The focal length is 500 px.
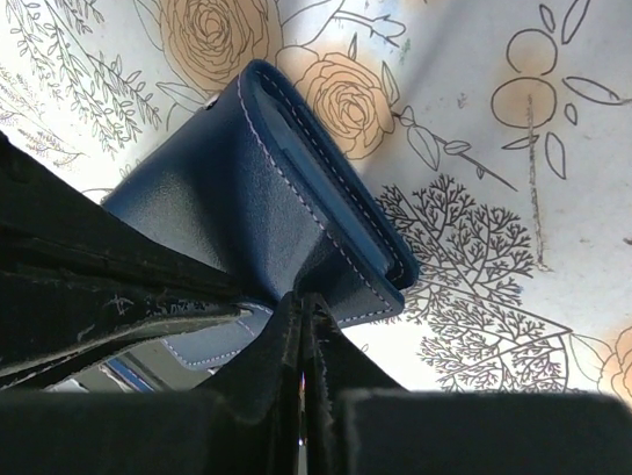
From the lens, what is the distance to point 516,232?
4.74 inches

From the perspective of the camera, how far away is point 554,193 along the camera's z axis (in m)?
0.111

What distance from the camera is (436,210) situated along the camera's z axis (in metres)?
0.128

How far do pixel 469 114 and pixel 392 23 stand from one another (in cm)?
2.6

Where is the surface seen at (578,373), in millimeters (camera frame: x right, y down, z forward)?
(69, 36, 132)

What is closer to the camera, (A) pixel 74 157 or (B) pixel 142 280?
(B) pixel 142 280

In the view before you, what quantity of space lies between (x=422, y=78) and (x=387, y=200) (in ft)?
0.110

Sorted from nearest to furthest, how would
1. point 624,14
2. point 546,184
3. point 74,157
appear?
point 624,14 < point 546,184 < point 74,157

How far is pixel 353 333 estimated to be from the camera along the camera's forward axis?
168mm

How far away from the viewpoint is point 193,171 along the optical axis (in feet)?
0.452

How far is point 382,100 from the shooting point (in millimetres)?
120

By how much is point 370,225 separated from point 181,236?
2.30 inches

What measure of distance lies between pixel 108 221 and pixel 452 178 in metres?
0.080

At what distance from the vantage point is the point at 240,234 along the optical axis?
143 millimetres

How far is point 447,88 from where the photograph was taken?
11.1cm

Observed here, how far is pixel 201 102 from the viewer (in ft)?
0.485

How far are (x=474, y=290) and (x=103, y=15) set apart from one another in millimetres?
134

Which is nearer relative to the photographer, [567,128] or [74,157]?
[567,128]

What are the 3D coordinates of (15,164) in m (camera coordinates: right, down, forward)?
(-0.053, -0.013, 0.088)

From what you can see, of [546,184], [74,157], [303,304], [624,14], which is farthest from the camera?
[74,157]

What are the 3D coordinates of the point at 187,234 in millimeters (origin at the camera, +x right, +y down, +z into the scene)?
(-39, -1, 152)
